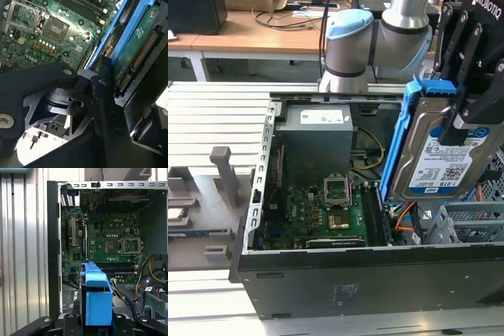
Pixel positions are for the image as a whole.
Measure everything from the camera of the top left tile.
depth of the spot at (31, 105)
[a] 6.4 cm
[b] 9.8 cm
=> b
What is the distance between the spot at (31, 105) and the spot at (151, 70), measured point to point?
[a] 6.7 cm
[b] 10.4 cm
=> a
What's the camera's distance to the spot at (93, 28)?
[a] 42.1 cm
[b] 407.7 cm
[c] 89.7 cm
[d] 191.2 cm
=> a
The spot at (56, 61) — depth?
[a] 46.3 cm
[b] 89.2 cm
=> a
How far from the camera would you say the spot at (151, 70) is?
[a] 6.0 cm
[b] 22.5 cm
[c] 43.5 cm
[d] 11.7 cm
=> d
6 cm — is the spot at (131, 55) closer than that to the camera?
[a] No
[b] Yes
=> a
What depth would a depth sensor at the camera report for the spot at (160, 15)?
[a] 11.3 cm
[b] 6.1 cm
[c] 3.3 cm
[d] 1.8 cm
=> a
